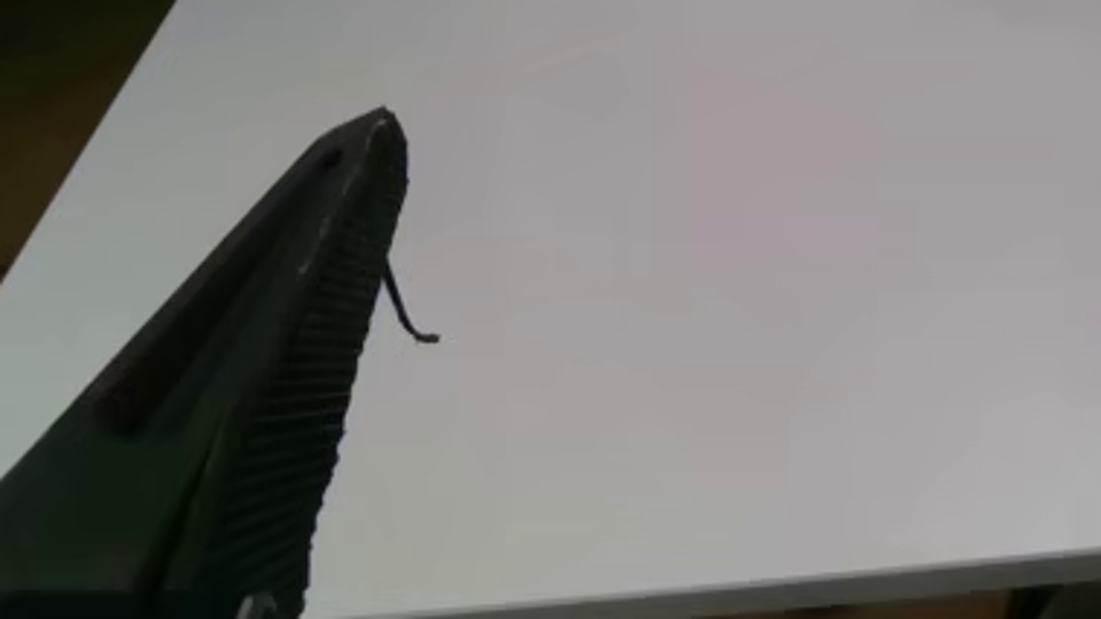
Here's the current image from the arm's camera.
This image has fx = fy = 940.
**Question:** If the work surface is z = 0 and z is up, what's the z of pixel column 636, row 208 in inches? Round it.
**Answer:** 0 in

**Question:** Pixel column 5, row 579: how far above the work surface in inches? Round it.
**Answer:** 7 in

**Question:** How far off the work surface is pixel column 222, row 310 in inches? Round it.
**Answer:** 7 in

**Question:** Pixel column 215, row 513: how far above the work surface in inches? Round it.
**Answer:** 7 in

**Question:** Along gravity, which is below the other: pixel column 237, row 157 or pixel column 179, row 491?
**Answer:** pixel column 237, row 157

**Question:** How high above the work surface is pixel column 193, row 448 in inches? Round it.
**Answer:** 7 in

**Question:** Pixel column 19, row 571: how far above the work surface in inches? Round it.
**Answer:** 7 in

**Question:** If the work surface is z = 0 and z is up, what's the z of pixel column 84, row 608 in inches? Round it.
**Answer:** 7 in

